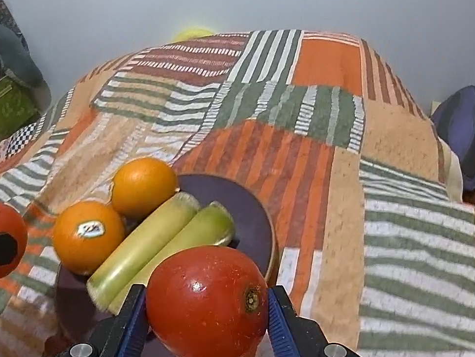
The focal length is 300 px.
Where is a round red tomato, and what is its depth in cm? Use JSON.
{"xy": [207, 297], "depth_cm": 9.7}
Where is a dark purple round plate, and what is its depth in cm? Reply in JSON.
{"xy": [76, 312], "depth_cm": 22.5}
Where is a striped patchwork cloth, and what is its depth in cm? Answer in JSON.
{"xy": [400, 270], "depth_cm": 19.0}
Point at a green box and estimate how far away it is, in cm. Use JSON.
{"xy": [5, 106], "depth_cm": 123.7}
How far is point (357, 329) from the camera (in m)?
0.17
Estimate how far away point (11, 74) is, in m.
1.21
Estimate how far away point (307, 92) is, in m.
0.38
